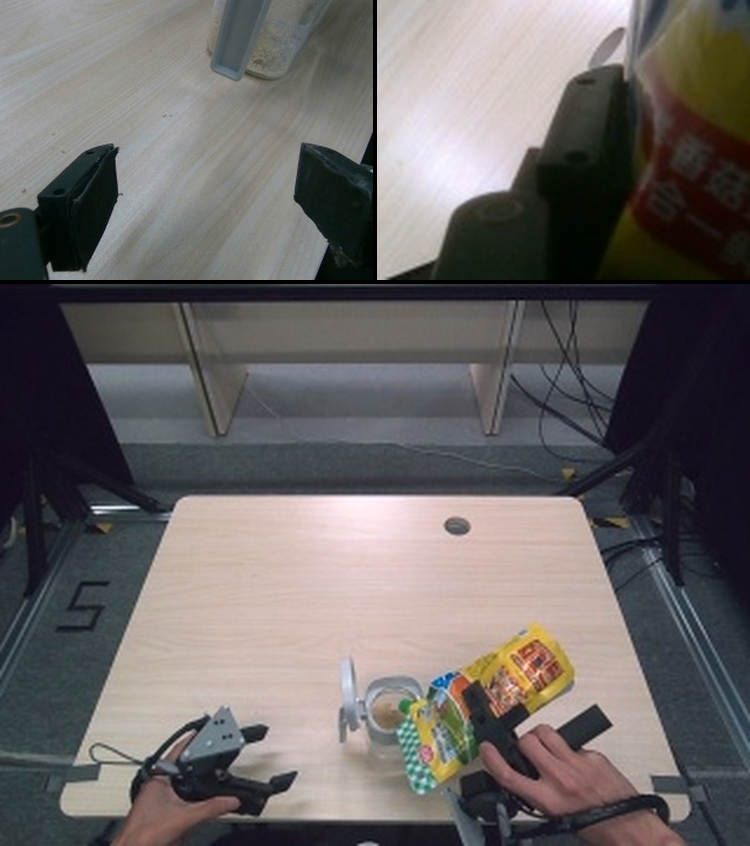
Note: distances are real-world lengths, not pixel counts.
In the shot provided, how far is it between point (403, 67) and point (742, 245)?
0.237 metres

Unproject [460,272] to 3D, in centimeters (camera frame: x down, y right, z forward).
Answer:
(1.4, -1.1, 7.0)

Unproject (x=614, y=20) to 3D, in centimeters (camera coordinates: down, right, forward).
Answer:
(-8.2, 3.5, 40.3)

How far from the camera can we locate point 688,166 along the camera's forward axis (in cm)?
6.5

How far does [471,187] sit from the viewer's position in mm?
430

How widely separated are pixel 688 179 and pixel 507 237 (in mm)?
24

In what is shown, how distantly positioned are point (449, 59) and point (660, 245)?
24.6 cm

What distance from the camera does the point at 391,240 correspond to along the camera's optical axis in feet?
1.305

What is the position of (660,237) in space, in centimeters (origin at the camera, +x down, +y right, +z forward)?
(1.1, 1.1, 6.9)

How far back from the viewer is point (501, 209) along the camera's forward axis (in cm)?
8.0

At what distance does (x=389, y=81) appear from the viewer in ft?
0.918

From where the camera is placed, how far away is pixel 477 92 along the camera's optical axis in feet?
1.120

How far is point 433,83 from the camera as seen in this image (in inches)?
12.01

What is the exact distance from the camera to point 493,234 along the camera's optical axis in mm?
76

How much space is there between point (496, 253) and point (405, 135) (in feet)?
0.852

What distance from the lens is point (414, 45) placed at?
0.273m
